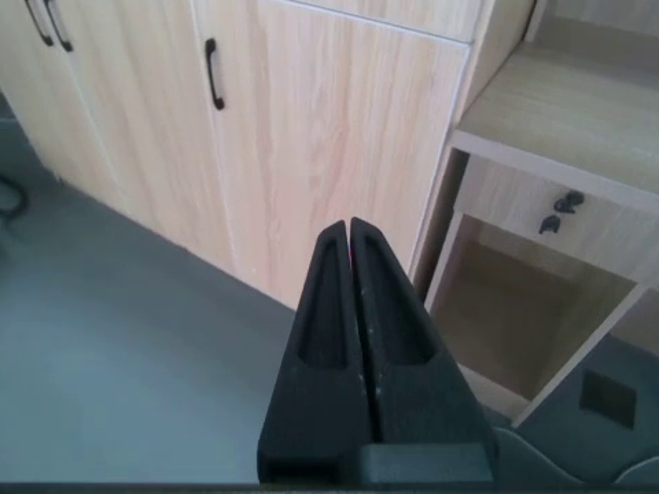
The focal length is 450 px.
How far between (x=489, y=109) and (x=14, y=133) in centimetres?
141.0

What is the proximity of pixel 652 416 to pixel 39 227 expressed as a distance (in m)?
1.47

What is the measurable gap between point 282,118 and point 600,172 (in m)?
0.42

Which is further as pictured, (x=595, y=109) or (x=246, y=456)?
(x=246, y=456)

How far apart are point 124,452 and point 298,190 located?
57.1 centimetres

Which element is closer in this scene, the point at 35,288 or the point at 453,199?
the point at 453,199

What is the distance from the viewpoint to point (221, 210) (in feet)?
2.89

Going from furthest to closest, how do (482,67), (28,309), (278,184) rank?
(28,309), (278,184), (482,67)

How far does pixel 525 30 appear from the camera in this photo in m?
0.71

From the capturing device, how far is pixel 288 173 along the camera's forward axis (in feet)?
2.41

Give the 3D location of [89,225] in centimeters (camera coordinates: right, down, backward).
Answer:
(-61.9, -5.4, -112.2)

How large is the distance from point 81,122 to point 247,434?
2.391ft

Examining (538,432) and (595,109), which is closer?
(595,109)

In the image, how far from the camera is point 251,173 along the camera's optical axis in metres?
0.77

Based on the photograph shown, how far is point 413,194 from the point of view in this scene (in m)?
0.65

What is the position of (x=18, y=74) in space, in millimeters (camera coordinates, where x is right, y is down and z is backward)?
(-670, -372, -930)

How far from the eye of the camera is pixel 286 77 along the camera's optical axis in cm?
62.2

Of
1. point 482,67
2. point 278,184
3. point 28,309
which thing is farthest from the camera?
point 28,309

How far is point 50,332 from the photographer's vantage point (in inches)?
36.65

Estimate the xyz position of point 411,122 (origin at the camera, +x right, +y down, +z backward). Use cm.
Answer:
(10.2, -15.7, -58.1)

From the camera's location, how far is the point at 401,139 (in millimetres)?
602

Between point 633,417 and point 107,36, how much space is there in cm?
123.0

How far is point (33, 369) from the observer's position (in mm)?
880
